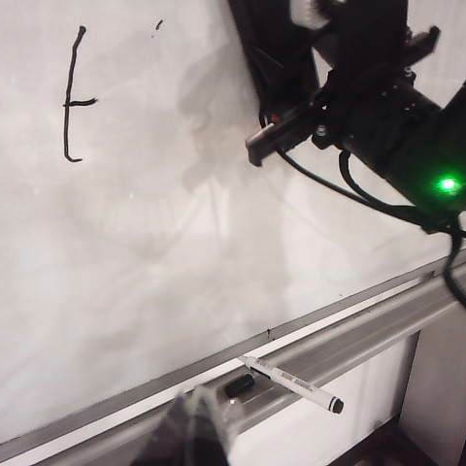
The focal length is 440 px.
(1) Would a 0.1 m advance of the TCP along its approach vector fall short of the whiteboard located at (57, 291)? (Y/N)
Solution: Y.
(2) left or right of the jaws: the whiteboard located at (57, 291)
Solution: Left.
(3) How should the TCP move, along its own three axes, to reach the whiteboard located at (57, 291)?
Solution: 0.129 m left, then 0.131 m down, then 0.219 m forward.
